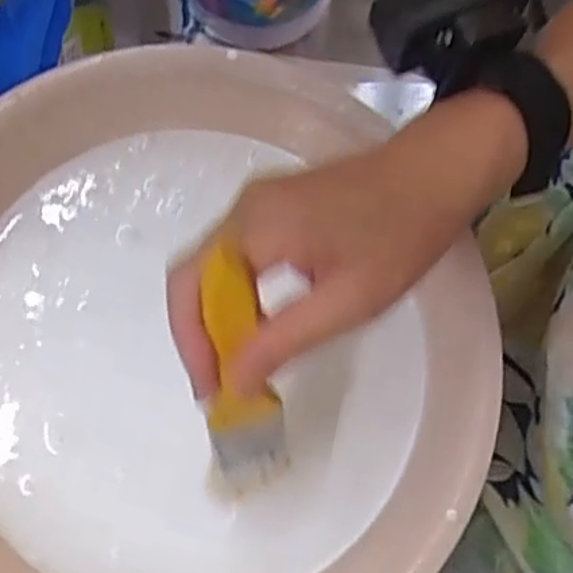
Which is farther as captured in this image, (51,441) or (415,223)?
(51,441)

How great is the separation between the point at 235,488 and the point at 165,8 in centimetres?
32.3

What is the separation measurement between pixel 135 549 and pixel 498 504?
0.230 meters

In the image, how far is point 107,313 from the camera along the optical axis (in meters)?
0.462

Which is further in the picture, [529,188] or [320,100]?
[320,100]

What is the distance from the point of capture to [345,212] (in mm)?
321

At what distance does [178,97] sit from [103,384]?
164mm

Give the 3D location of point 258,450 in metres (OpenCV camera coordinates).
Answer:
(-0.014, 0.076, 0.395)

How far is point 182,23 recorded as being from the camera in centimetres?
55.7

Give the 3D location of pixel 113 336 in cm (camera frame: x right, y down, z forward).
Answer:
(-9.6, 2.7, 46.1)

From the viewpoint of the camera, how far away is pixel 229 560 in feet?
1.444

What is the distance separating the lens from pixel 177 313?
0.328m

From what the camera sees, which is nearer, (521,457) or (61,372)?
(61,372)

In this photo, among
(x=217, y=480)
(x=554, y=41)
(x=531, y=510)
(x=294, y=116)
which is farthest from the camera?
(x=531, y=510)

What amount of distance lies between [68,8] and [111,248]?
0.136 metres

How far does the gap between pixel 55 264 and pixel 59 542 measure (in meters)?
0.148

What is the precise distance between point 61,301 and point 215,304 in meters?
0.180

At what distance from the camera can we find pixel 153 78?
1.457 ft

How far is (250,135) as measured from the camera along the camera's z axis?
474 mm

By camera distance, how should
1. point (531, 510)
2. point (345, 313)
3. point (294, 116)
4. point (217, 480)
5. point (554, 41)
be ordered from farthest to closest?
point (531, 510), point (294, 116), point (217, 480), point (554, 41), point (345, 313)

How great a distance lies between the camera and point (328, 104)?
0.432m

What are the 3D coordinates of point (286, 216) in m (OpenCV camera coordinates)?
(0.000, -0.027, 0.313)

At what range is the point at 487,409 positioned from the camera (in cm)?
40.5
